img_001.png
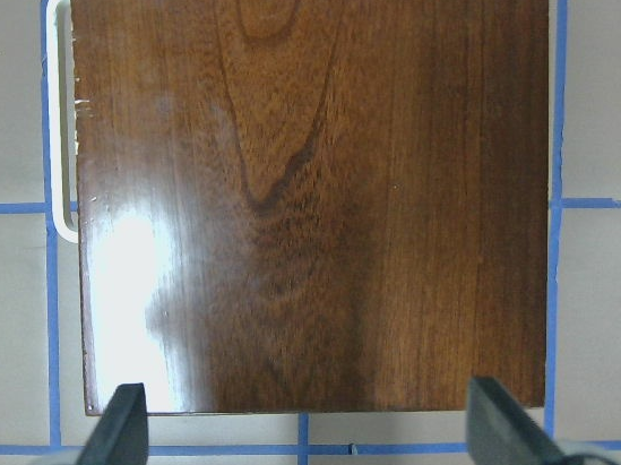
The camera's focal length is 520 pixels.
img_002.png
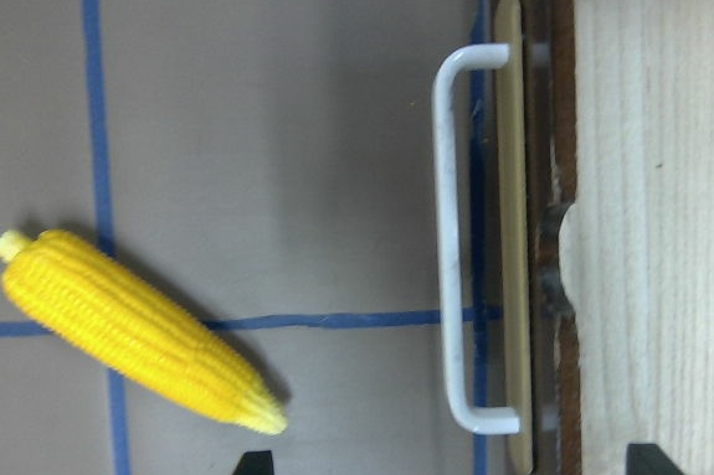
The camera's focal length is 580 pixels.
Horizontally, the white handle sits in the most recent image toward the right.
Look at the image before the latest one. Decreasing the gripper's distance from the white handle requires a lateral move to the left.
